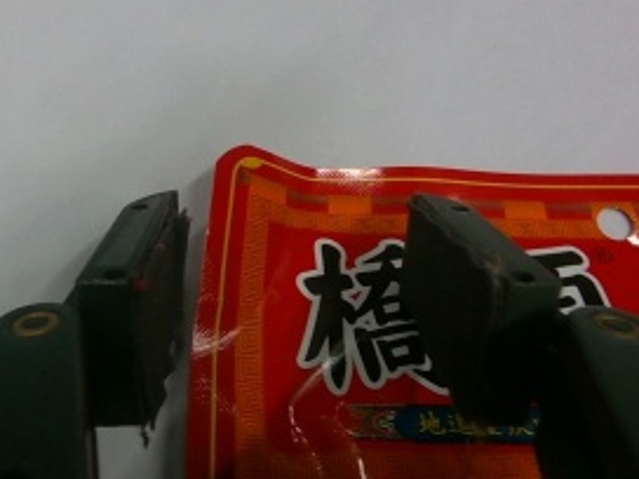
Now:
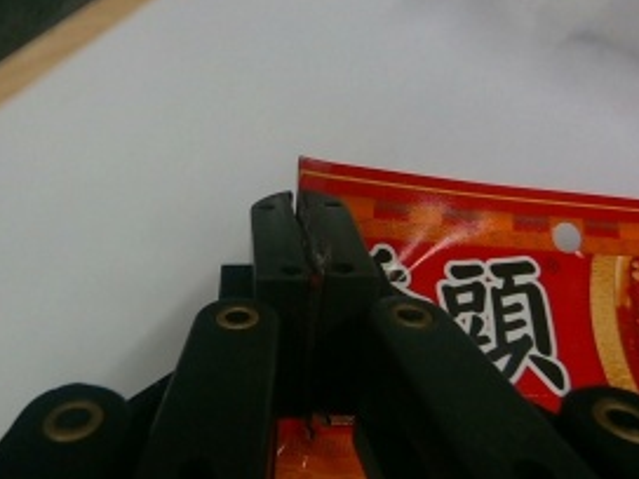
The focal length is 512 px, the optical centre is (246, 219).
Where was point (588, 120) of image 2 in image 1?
out of view
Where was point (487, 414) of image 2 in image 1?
on the gripper
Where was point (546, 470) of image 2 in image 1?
on the gripper
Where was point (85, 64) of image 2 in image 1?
out of view
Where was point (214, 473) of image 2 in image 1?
on the gripper
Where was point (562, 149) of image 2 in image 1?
out of view
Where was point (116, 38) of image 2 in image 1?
out of view
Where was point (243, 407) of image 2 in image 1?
on the gripper
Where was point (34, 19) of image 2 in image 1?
out of view
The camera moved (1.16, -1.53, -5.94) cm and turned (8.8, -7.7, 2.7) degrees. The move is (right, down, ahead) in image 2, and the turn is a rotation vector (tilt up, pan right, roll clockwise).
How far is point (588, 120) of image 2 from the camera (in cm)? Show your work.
In image 1: out of view, so can't triangulate
Depth ≈ 19.9 cm
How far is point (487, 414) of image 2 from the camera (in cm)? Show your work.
In image 1: it moves with the camera, so can't triangulate
Depth ≈ 5.4 cm
